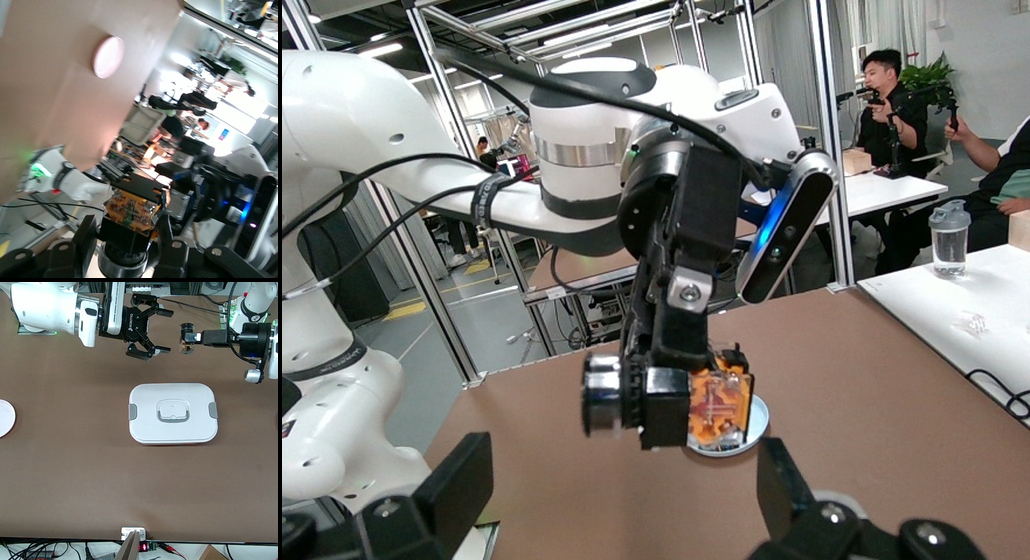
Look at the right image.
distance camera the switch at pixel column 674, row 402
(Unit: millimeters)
262

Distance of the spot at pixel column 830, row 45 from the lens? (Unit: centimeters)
109.8

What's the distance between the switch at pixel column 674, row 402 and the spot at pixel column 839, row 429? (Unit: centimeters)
69.2

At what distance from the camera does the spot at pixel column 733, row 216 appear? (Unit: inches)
10.9

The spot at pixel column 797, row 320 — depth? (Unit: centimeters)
121.1

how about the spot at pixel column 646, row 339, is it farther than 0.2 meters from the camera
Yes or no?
Yes.

